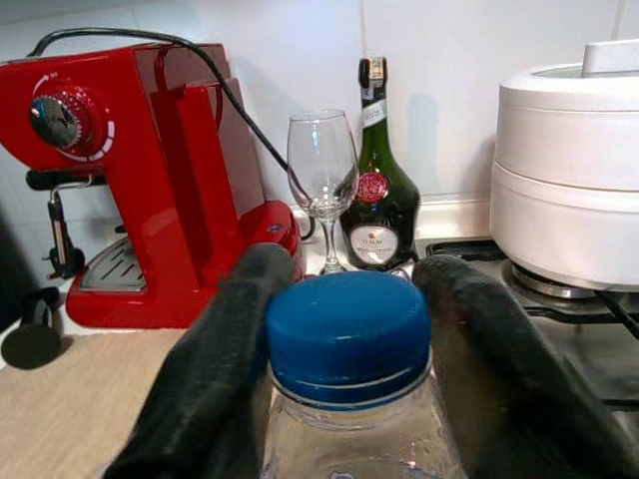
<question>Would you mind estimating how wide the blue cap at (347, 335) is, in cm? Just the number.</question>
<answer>2.9</answer>
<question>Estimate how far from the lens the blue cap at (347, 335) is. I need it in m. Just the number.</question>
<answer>0.066</answer>
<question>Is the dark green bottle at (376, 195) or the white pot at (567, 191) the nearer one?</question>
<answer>white pot</answer>
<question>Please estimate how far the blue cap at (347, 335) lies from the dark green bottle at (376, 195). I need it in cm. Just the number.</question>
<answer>39.4</answer>
